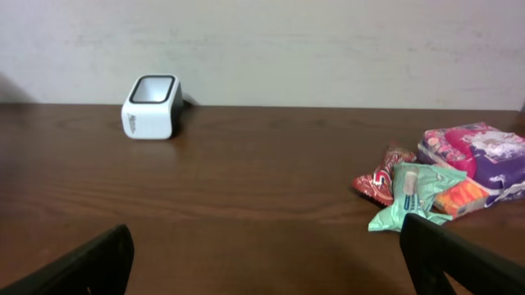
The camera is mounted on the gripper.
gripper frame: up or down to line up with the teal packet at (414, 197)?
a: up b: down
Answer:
b
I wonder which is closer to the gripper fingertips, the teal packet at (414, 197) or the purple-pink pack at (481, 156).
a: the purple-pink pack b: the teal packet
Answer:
b
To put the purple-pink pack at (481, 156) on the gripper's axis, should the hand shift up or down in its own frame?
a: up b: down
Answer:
b
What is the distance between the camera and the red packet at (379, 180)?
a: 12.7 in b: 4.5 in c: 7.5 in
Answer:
a
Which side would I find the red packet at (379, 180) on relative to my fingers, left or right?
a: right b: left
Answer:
a
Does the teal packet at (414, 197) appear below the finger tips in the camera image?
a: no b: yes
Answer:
a
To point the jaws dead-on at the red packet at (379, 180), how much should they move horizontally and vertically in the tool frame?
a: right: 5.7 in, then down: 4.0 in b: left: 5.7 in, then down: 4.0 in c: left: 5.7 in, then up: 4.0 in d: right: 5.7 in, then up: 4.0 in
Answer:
a
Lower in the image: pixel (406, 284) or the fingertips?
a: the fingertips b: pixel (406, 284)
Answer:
b
